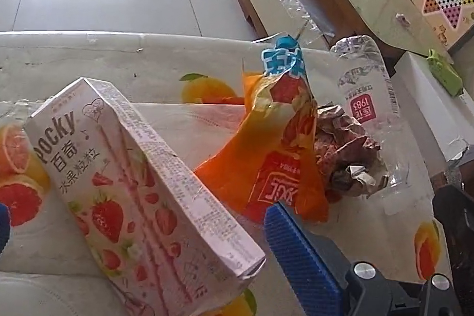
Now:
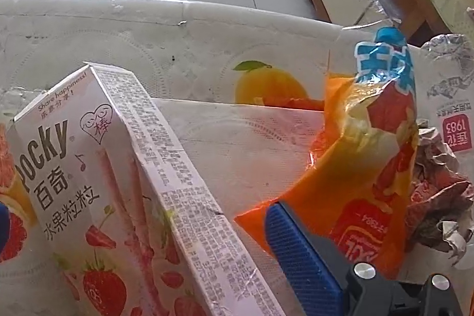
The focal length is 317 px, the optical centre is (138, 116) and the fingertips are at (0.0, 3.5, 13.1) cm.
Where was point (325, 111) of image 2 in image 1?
[245, 101]
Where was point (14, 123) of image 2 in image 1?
[31, 119]
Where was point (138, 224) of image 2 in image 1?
[126, 167]
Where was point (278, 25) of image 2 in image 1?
[213, 47]
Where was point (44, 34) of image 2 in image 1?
[39, 61]
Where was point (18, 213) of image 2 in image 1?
[33, 186]
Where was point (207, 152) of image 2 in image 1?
[165, 134]
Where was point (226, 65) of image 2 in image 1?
[174, 77]
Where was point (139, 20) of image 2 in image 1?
[108, 49]
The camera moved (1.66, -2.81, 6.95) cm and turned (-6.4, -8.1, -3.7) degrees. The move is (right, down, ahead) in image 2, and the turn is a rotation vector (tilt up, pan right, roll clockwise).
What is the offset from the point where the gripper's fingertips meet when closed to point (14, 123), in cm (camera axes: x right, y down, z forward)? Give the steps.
Match in image 1: (31, 119)
Lens distortion: small
Without the rotation = (31, 119) rotated by (6.4, 8.1, 3.7) degrees = (80, 79)
Shift in x = 80 - 14 = 66 px
Pixels from centre = 80 - 138 = -58 px
Depth = (focal length * move right - pixels from centre * move ahead) / shift = (317 * 1.66 - (-58) * 6.95) / 66 = (526.22 - (-403.1)) / 66 = 929.32 / 66 = 14.1 cm
Right of the camera ~ -5.8 cm
Down from the camera ~ 0.4 cm
From the fingertips = (right, down, depth) - fingertips = (-5.8, 0.4, 14.1) - (0.0, 3.5, 13.1) = (-5.8, -3.1, 1.0) cm
Between the fingers? no
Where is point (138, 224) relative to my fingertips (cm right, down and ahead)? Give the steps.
Match in image 1: (126, 167)
Lens distortion: small
Without the rotation = (126, 167) rotated by (6.4, 8.1, 3.7) degrees = (169, 132)
Shift in y = 132 - 224 = -92 px
Pixels from centre = 132 - 116 = 16 px
Depth = (focal length * move down - pixels from centre * move ahead) / shift = (317 * (-2.81) - 16 * 6.95) / (-92) = (-890.77 - 111.2) / (-92) = -1001.97 / (-92) = 10.9 cm
Right of the camera ~ 0.0 cm
Down from the camera ~ 3.9 cm
From the fingertips = (right, down, depth) - fingertips = (0.0, 3.9, 10.9) - (0.0, 3.5, 13.1) = (0.0, 0.4, -2.2) cm
Between the fingers? yes
